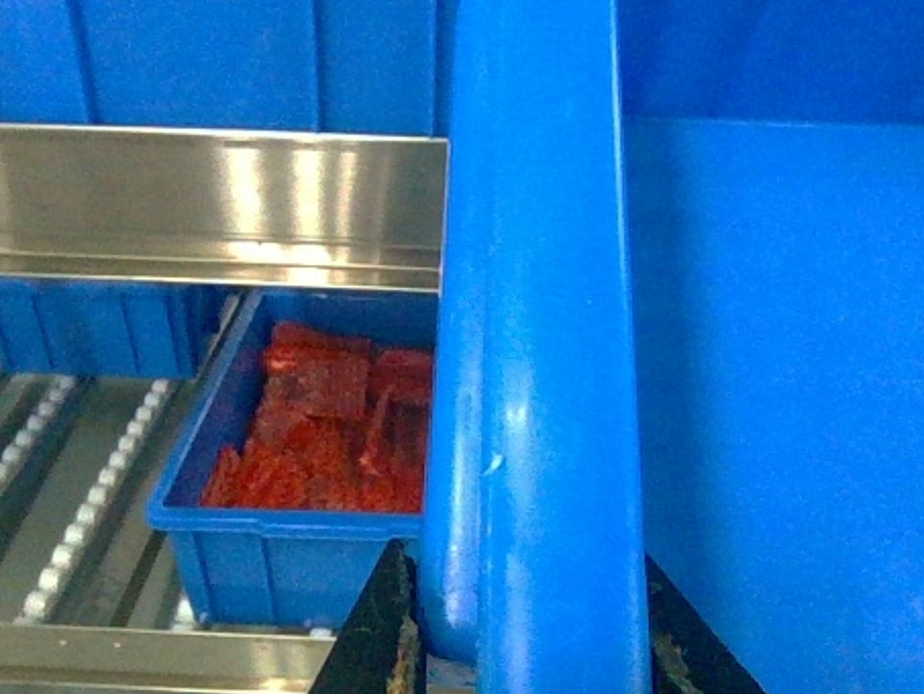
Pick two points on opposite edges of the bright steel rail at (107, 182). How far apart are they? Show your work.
True size ≈ 9.2 cm
Opposite edges: (104, 279), (110, 126)
Size in pixels = √((110 − 104)² + (279 − 126)²) = 153 px
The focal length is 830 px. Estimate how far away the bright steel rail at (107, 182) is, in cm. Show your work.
Depth = focal length × true size / size in pixels = 830 × 9.2 / 153 = 49.9 cm
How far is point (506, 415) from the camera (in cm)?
8.0
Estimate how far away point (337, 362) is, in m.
1.11
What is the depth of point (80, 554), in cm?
96.2
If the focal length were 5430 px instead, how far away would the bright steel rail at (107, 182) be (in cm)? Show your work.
Depth = focal length × true size / size in pixels = 5430 × 9.2 / 153 = 326.5 cm
